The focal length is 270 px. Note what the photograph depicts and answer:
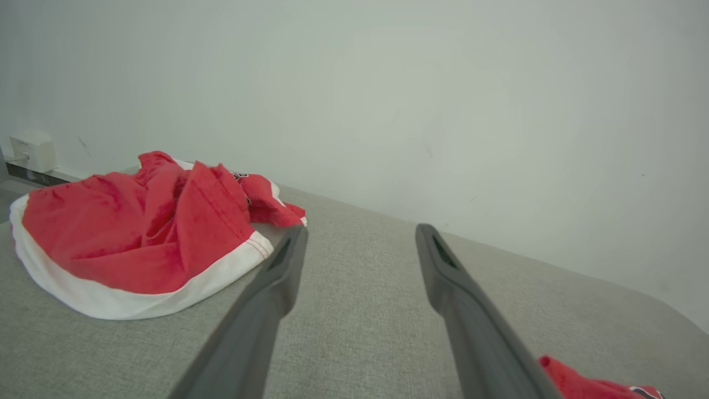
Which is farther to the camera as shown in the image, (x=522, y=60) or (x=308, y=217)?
(x=522, y=60)

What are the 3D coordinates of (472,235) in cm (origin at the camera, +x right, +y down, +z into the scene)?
(32.8, 6.4, 74.7)

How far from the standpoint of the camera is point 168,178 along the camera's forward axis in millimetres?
242

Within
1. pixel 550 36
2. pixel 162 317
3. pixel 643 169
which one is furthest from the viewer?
pixel 643 169

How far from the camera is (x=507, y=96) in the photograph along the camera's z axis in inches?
23.46

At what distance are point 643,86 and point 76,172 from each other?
1.469 metres

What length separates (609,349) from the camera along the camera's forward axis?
0.295 metres

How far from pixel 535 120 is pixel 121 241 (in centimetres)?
76.2

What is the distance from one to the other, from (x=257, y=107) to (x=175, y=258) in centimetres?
52.1

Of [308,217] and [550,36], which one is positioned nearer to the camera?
[308,217]

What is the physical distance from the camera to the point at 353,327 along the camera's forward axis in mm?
226

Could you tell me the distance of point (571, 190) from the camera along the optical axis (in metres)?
0.677

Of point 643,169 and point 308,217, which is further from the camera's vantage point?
point 643,169

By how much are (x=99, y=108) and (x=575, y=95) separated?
114.1cm

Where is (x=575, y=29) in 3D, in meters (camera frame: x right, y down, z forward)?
(0.463, -0.383, 0.536)

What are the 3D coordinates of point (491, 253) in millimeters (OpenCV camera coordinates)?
(223, 67, 437)

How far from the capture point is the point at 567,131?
0.619m

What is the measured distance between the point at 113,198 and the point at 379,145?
1.709 feet

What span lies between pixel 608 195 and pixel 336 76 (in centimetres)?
74.8

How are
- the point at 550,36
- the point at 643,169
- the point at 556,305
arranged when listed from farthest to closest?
1. the point at 643,169
2. the point at 550,36
3. the point at 556,305

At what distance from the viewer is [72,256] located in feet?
0.590

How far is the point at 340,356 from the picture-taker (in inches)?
8.00

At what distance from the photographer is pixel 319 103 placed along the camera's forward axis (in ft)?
2.036
